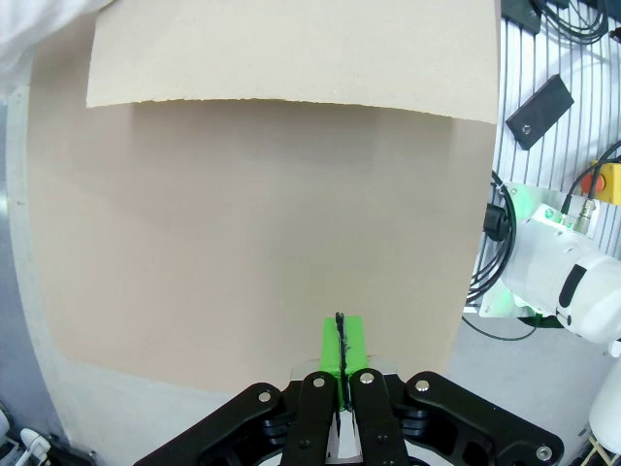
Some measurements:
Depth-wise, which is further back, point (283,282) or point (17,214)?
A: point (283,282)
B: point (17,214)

B

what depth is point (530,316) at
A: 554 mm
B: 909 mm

A

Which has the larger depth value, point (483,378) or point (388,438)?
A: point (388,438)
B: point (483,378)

B

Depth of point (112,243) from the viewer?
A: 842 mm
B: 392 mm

B

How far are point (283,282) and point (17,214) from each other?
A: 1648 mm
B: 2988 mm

A

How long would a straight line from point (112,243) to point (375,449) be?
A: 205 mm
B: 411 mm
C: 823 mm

B

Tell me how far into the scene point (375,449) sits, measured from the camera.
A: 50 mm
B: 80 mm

B

